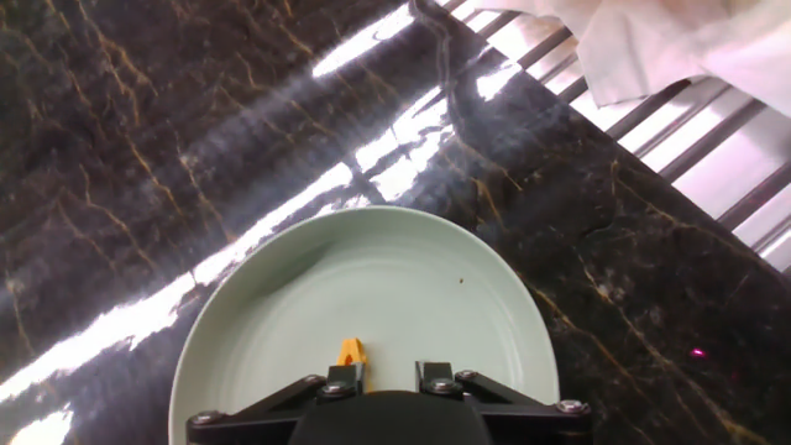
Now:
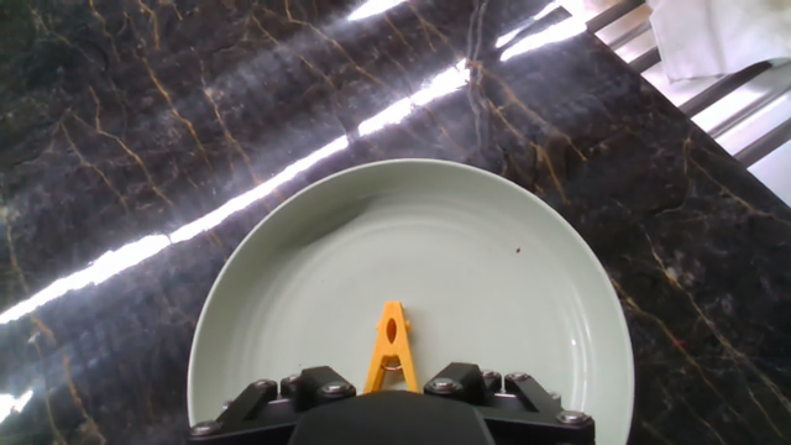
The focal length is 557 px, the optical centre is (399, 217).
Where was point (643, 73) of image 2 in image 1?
[571, 103]
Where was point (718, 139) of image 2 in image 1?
[645, 156]
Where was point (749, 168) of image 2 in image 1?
[674, 183]
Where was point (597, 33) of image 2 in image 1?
[529, 70]
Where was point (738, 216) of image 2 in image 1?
[664, 230]
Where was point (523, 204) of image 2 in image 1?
[458, 239]
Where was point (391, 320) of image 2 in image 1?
[348, 356]
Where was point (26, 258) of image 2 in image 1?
[31, 325]
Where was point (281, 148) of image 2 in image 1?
[249, 205]
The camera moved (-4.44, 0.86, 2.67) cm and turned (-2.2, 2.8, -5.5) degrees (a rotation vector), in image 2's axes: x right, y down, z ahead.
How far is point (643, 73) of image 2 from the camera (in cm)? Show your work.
Same point in image 1: (571, 103)
Lens distortion: small
With the camera's turn undone = (571, 103) rotated by (2.2, -2.8, 5.5) degrees = (554, 98)
Disparity in x = 554 − 643 = -89 px
Pixels from centre = 554 − 399 = 155 px
Depth = (focal length × move right − pixels from centre × move ahead) / disparity = (557 × (-4.44) − 155 × 2.67) / (-89) = (-2473.08 − 413.85) / (-89) = -2886.93 / (-89) = 32.4 cm
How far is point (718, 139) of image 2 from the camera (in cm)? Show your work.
Same point in image 1: (645, 156)
Lens distortion: small
With the camera's turn undone = (645, 156) rotated by (2.2, -2.8, 5.5) degrees = (620, 158)
Disparity in x = 620 − 718 = -98 px
Pixels from centre = 620 − 399 = 221 px
Depth = (focal length × move right − pixels from centre × move ahead) / disparity = (557 × (-4.44) − 221 × 2.67) / (-98) = (-2473.08 − 590.07) / (-98) = -3063.15 / (-98) = 31.3 cm
